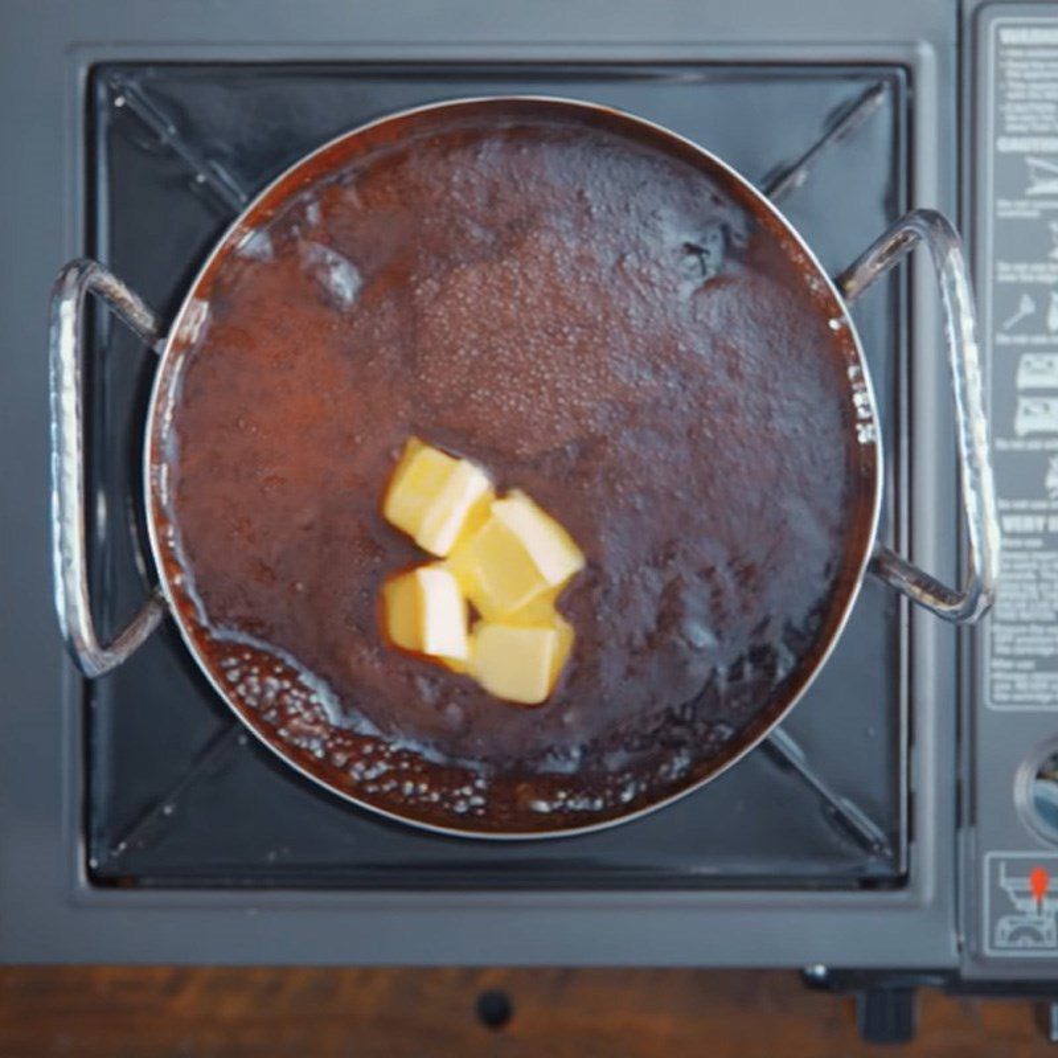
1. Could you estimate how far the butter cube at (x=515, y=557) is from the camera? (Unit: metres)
0.666 metres
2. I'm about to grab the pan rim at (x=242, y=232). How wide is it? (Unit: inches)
8.7 inches
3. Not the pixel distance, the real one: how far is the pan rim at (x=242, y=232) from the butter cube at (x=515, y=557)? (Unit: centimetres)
12.8 centimetres
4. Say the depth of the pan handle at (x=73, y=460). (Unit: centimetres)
59.7 centimetres
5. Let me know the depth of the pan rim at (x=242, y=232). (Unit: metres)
0.659 metres
